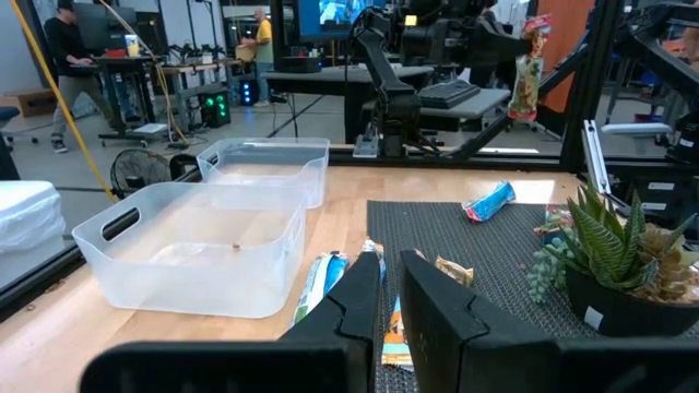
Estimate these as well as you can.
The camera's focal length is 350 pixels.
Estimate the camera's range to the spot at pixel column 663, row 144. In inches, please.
I'd estimate 29.1 inches.
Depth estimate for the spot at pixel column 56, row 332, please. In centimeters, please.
The camera is 31.8 centimeters from the spot at pixel column 56, row 332.
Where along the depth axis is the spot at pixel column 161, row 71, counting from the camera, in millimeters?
Looks like 3541 millimeters.
